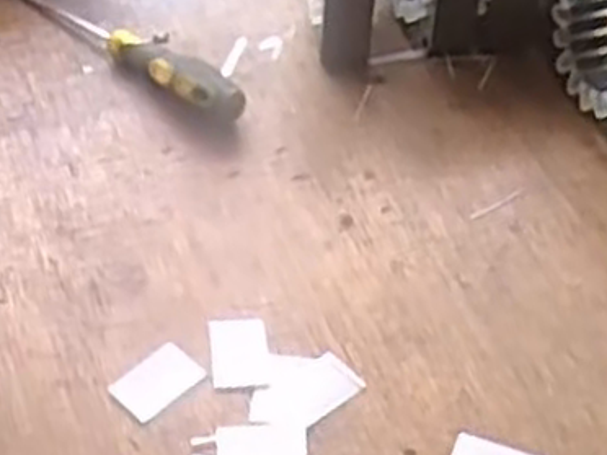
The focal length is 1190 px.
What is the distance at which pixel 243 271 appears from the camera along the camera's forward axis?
18.26 inches

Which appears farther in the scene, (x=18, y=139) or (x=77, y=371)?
(x=18, y=139)

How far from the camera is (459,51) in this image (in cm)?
56.7

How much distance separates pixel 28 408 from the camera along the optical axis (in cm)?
41.3

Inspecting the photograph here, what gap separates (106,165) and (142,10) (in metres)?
0.11

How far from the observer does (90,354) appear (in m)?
0.43

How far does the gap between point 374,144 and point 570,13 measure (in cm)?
11.1

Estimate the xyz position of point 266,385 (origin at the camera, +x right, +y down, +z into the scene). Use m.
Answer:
(-0.013, 0.056, 0.423)

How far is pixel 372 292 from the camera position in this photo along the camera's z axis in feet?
1.51

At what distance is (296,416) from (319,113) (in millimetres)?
170

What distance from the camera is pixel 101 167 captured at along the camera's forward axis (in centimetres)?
50.2

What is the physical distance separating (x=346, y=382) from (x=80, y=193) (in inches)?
5.59

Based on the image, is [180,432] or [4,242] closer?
[180,432]

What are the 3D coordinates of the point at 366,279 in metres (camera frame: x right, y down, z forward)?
(0.025, 0.021, 0.464)

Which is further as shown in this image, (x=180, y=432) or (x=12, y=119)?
(x=12, y=119)

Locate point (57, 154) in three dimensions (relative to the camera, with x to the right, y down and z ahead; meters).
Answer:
(-0.103, -0.031, 0.505)

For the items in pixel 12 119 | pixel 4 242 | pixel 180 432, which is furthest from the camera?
pixel 12 119

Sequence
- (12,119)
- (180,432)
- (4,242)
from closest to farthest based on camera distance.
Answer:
(180,432)
(4,242)
(12,119)

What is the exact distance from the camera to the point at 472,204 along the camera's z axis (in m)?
0.50

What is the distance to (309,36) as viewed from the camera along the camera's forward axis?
572 mm

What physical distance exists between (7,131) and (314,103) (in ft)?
0.44

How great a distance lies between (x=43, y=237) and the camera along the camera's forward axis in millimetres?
471
